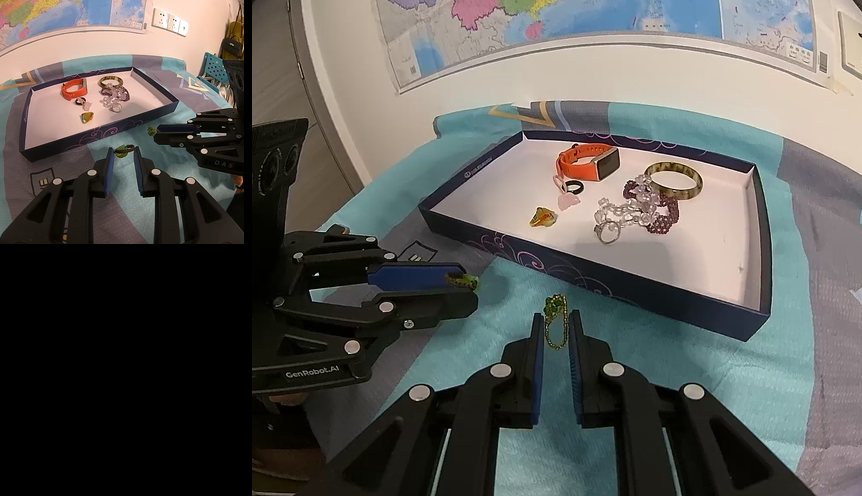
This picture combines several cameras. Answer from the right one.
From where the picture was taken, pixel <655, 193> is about 21.6 cm away.
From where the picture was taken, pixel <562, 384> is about 13.0 cm away.
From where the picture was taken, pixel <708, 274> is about 16.1 cm away.
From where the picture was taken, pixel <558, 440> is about 10.7 cm away.
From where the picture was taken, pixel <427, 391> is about 6.3 cm away.
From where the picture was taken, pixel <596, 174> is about 25.4 cm away.
